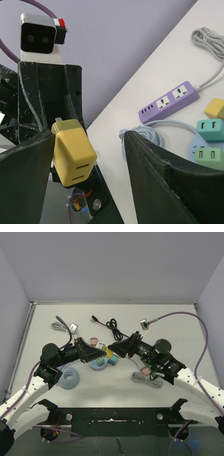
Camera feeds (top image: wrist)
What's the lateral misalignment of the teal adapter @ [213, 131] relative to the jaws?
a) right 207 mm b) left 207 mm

a

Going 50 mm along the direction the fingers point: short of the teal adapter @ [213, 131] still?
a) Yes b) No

a

